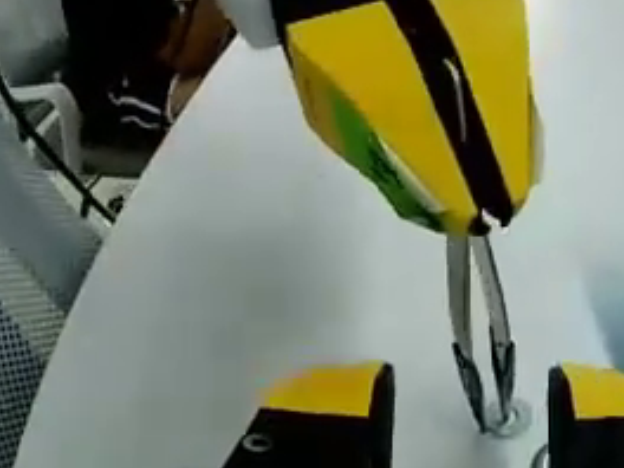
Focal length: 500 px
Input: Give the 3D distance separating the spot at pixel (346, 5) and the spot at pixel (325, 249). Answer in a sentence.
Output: The actual distance between the spot at pixel (346, 5) and the spot at pixel (325, 249) is close to 14.6 centimetres.
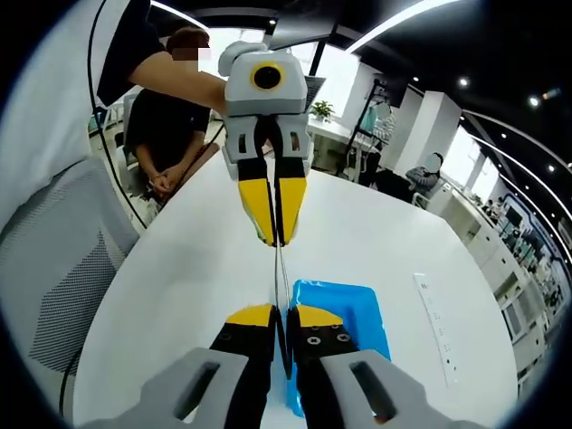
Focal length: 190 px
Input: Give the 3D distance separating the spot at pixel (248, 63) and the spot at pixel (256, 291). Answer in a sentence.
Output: The actual distance between the spot at pixel (248, 63) and the spot at pixel (256, 291) is close to 26.9 centimetres.
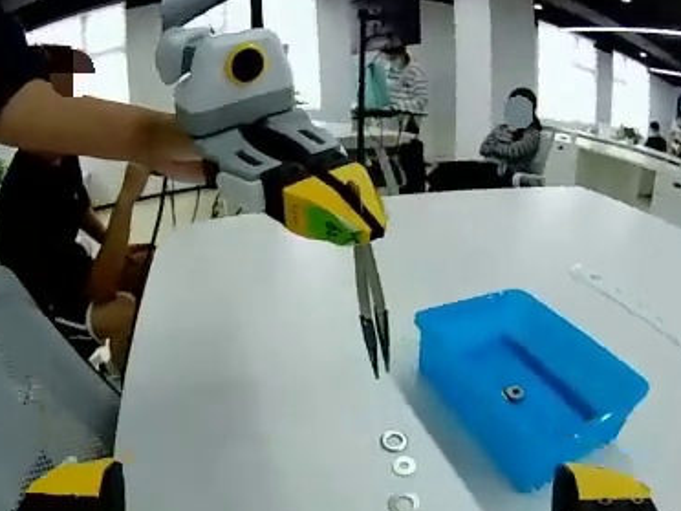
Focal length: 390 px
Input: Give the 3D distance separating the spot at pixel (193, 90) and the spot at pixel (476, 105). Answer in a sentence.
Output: The actual distance between the spot at pixel (193, 90) and the spot at pixel (476, 105) is close to 436.8 centimetres.
